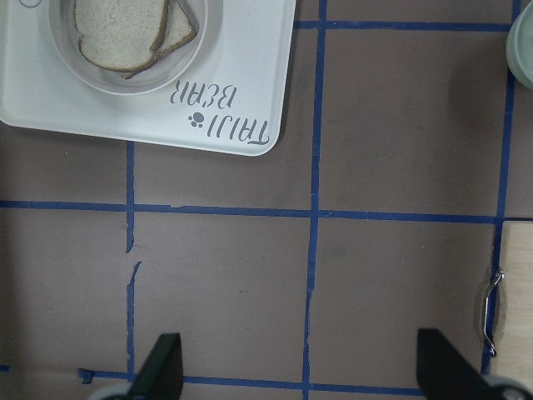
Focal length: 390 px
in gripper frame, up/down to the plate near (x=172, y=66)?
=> Up 191 millimetres
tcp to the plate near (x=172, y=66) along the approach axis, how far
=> 363 millimetres
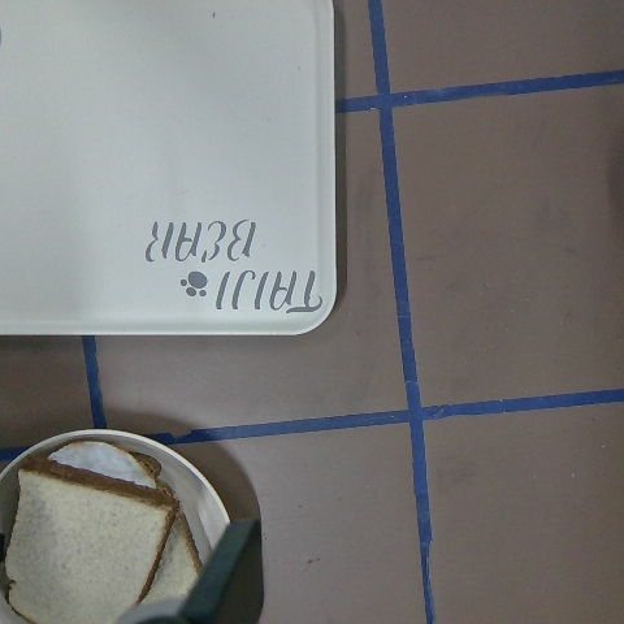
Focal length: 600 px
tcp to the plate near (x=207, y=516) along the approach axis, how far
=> 302 millimetres
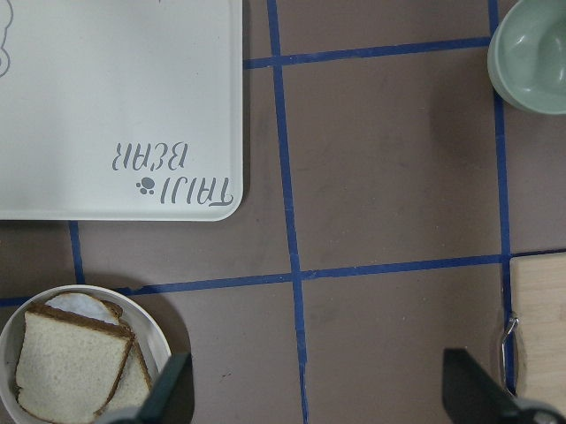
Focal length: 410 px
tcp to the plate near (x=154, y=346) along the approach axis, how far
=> 302 millimetres
